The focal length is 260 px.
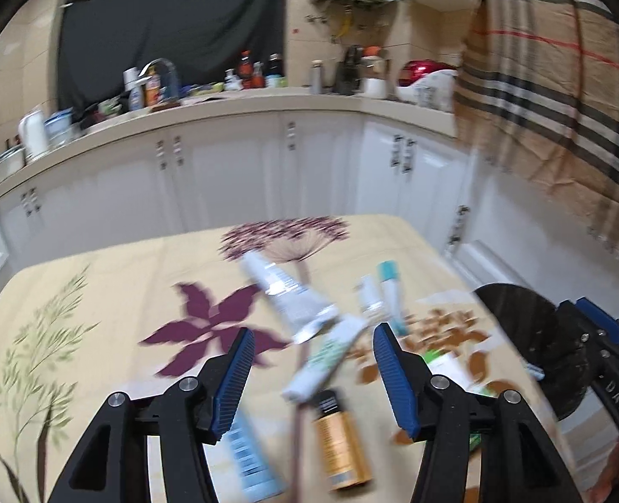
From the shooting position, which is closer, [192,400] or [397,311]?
[192,400]

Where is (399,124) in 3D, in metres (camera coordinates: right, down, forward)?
(0.307, -0.441, 0.787)

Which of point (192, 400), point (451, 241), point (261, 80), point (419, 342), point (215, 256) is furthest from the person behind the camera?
point (261, 80)

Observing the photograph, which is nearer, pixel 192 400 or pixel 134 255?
pixel 192 400

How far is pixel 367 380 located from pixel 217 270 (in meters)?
0.197

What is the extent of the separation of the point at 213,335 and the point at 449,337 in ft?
0.694

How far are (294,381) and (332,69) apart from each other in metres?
1.607

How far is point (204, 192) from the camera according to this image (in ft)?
3.227

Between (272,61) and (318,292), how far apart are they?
1.529m

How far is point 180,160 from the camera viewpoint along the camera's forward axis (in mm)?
875

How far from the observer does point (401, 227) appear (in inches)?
14.26

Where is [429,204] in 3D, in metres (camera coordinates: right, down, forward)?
(0.368, -0.150, 0.732)

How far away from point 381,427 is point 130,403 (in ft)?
0.509

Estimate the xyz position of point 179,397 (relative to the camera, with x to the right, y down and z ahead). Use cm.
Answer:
(-4.0, 4.4, 6.3)

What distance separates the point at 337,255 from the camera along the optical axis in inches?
12.05

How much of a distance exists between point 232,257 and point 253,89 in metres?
1.373

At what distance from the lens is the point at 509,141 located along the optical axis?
0.373 metres

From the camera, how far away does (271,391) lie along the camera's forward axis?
0.168 metres

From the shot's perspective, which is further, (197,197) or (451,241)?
(197,197)

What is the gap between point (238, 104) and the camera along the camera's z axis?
0.812 metres

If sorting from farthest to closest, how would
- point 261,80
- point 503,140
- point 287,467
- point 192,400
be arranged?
1. point 261,80
2. point 503,140
3. point 287,467
4. point 192,400

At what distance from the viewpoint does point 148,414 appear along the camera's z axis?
6.0 centimetres

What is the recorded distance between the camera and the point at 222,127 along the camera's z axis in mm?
862
